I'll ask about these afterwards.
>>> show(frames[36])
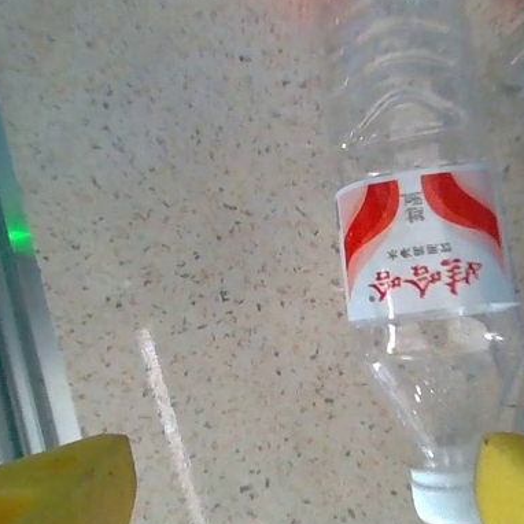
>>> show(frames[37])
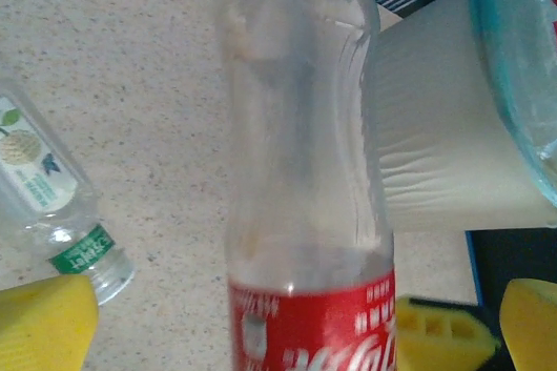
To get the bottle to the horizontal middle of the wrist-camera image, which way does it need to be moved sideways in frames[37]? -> right
